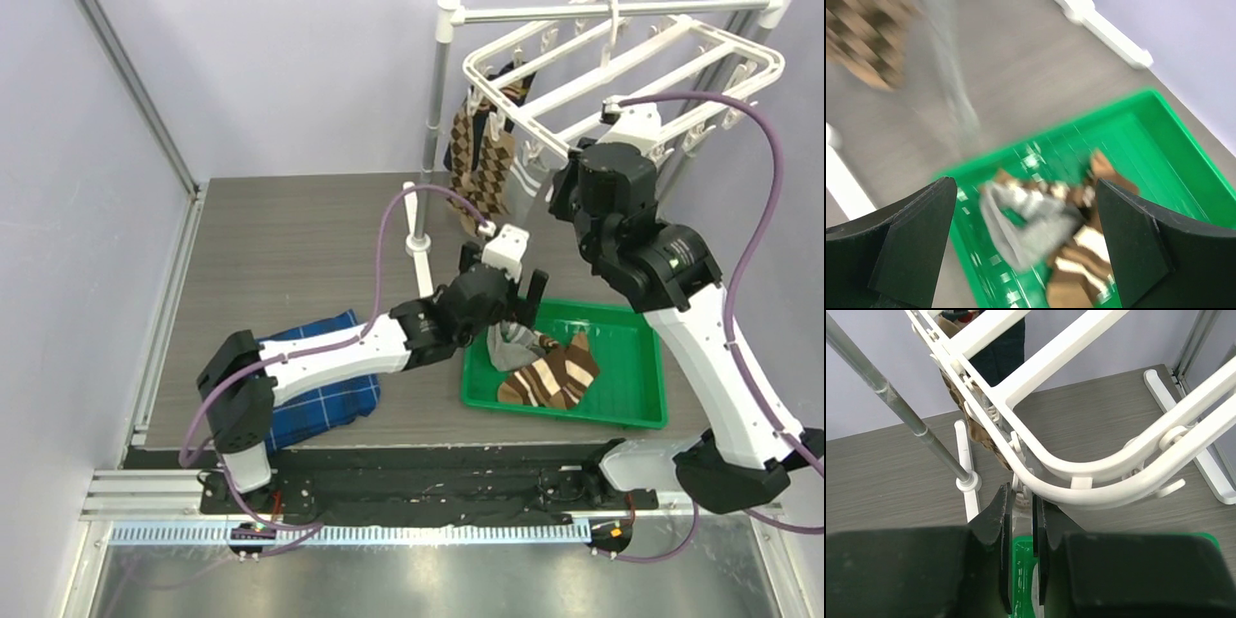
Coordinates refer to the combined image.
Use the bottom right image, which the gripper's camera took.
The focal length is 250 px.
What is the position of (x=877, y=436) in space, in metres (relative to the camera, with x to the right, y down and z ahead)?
(-0.468, -0.084, 0.754)

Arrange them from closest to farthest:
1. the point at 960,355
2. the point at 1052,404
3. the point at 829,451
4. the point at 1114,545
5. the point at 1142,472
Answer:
1. the point at 1114,545
2. the point at 1142,472
3. the point at 960,355
4. the point at 1052,404
5. the point at 829,451

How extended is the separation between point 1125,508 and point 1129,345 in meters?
0.40

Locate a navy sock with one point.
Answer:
[1002, 348]

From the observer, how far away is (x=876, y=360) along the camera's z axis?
1.831ft

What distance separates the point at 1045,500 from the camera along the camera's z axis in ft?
0.39

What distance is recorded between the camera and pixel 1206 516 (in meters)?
0.51

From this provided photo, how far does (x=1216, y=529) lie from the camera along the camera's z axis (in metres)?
0.50

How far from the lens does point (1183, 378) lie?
0.68 meters

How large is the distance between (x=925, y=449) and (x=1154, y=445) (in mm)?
694

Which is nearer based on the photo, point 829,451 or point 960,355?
point 960,355

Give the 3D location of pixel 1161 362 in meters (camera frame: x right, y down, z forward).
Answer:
(0.354, -0.275, 0.676)

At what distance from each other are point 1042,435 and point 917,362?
1.125ft

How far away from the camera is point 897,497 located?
65.4 centimetres

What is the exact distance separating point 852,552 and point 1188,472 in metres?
0.64

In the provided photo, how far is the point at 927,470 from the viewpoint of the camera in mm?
673

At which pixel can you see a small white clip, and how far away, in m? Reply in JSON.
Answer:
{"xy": [1022, 494], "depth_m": 0.137}

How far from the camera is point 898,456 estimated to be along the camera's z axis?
709 mm

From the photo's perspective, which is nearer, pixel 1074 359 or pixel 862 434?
pixel 1074 359
